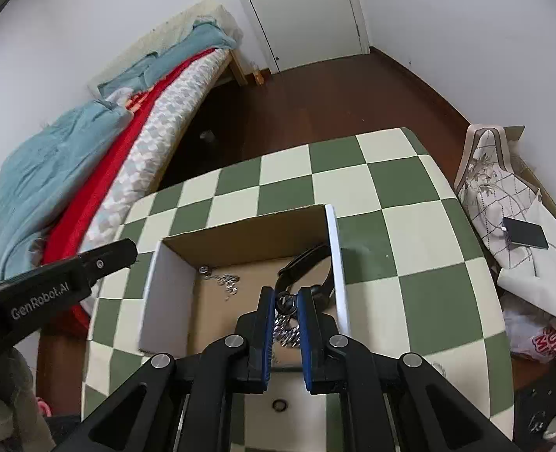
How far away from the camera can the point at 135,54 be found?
146.7 centimetres

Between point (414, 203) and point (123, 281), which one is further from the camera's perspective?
point (123, 281)

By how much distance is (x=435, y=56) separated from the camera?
0.783 m

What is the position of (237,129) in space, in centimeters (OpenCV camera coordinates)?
(-25.3, -59.5, 139.2)

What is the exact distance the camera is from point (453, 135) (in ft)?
2.759

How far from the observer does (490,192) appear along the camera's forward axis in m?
0.426

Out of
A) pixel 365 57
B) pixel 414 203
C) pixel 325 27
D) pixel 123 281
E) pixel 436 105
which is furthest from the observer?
pixel 365 57

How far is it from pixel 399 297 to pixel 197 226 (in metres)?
0.274

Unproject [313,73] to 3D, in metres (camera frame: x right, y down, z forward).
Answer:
(0.272, -1.222, 1.627)

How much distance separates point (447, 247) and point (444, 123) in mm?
1101

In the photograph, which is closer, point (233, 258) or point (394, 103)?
point (233, 258)

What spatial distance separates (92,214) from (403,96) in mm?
1528

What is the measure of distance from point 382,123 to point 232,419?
3.991 ft

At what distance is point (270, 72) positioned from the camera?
186.0cm

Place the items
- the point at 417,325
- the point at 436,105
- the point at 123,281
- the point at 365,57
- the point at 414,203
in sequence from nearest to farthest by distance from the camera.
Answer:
the point at 417,325
the point at 414,203
the point at 123,281
the point at 436,105
the point at 365,57

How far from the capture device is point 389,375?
0.194 feet

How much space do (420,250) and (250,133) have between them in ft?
4.147

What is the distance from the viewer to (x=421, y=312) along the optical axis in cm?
17.6

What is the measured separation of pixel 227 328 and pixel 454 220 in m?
0.271

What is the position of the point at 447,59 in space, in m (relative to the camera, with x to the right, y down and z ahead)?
(0.768, -0.779, 0.692)

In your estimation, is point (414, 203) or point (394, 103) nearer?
point (414, 203)

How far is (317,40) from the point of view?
5.226 ft

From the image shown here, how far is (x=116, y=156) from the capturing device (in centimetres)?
57.8
